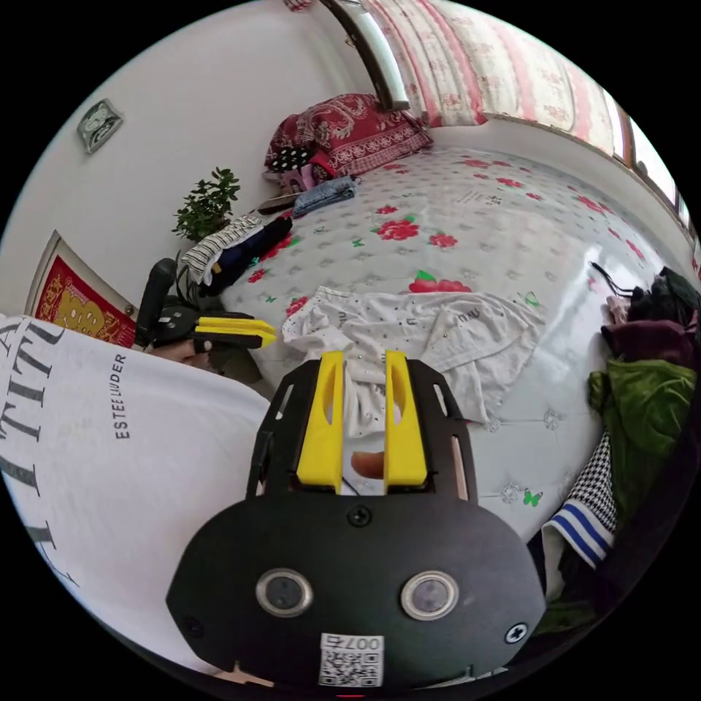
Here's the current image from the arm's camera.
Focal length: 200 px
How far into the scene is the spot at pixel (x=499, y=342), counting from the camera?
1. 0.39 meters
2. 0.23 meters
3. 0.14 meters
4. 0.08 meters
1
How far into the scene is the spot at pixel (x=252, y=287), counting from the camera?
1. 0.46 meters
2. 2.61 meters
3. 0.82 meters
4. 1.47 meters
3
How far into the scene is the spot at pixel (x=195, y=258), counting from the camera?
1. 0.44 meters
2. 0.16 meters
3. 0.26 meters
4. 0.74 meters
4
